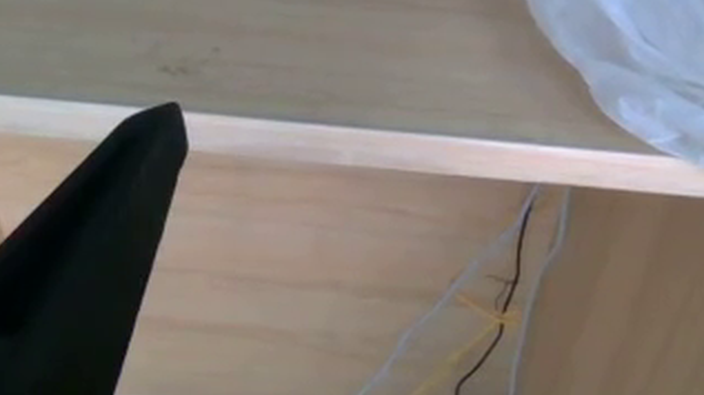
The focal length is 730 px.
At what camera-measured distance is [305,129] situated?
281 mm

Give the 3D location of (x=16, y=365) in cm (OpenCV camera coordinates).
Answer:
(-3.5, 1.7, 8.0)

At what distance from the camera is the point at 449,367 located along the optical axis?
3.656ft

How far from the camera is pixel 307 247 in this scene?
3.302 feet

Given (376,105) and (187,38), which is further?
(187,38)

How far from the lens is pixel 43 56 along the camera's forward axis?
31.6 cm

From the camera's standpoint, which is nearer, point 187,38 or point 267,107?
point 267,107

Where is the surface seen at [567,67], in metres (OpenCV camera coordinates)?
(0.100, -0.060, 0.329)

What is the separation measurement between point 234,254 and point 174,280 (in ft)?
0.356

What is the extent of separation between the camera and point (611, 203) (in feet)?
2.384

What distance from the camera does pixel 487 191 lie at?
91.6 cm

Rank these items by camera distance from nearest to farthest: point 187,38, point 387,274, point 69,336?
point 69,336
point 187,38
point 387,274

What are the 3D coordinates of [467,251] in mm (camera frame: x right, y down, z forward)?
(156, 75, 979)

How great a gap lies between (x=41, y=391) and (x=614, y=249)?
70.3 centimetres

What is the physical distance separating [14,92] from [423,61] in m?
0.168

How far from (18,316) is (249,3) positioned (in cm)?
29.9

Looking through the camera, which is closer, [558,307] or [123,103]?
[123,103]

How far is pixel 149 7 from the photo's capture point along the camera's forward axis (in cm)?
35.8

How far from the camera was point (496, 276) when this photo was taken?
983mm

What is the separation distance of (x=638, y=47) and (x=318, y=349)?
3.015 feet

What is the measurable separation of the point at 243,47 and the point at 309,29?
36mm

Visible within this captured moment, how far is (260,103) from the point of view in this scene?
29.2cm

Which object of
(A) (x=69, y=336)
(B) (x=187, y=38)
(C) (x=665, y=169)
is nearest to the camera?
(A) (x=69, y=336)
